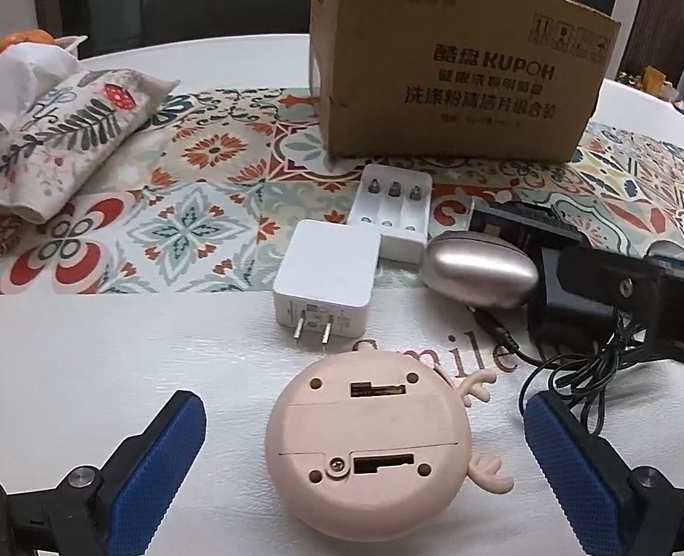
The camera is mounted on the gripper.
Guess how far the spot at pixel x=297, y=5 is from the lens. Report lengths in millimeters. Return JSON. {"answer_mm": 610}
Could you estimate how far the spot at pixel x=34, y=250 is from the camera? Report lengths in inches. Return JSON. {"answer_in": 8.4}
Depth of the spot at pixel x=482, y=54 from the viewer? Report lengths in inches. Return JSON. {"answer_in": 9.1}
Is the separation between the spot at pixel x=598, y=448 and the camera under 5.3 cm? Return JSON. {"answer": false}
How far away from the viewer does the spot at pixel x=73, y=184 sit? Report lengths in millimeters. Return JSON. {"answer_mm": 227}
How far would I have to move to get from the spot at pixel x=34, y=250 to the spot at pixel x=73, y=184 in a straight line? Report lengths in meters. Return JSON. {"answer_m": 0.053}
